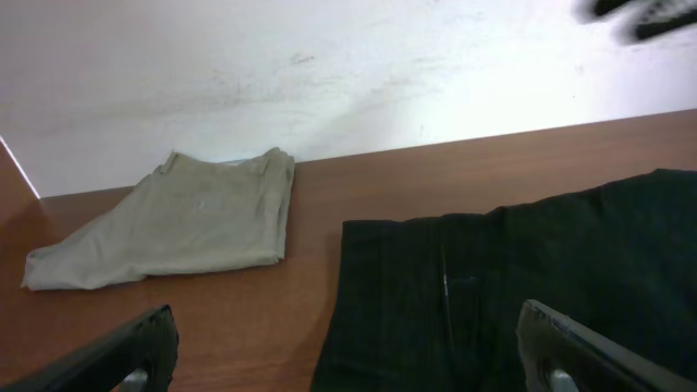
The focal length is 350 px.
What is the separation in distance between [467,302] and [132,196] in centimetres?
45.9

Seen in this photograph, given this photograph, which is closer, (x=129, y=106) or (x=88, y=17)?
(x=88, y=17)

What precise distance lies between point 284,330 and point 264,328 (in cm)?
2.0

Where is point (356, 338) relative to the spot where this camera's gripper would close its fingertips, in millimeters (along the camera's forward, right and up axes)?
(195, 7, -82)

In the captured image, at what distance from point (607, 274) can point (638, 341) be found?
0.229 ft

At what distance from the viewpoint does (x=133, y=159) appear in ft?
2.02

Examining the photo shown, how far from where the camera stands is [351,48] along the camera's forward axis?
1.775ft

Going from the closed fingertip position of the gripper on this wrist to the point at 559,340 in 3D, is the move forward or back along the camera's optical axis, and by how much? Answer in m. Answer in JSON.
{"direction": "back", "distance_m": 0.018}

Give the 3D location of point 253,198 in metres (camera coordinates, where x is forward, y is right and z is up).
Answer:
(0.472, -0.129, -0.002)

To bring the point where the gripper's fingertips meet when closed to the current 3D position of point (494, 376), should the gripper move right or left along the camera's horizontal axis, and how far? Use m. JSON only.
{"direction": "right", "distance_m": 0.104}

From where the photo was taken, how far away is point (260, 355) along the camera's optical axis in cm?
29.0

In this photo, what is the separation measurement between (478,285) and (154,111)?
0.55 m

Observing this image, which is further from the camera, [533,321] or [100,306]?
[100,306]

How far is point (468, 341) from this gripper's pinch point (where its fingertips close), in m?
0.22

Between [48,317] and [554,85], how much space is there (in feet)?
2.49

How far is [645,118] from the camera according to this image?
613 millimetres

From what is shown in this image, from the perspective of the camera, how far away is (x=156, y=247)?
408 millimetres

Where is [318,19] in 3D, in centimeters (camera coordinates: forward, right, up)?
(51.7, -4.6, 26.2)

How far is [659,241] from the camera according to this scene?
0.34m

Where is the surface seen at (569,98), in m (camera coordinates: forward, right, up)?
(0.601, 0.376, 0.169)

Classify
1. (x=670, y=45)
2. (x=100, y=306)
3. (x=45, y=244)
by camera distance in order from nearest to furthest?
(x=100, y=306), (x=45, y=244), (x=670, y=45)

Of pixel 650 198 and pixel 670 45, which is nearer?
pixel 650 198

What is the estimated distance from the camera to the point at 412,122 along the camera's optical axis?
60.7cm

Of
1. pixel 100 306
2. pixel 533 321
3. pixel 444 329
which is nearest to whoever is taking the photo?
pixel 533 321

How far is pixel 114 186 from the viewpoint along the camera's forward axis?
63.9 cm

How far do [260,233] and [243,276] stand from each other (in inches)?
2.02

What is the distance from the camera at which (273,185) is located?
1.611 feet
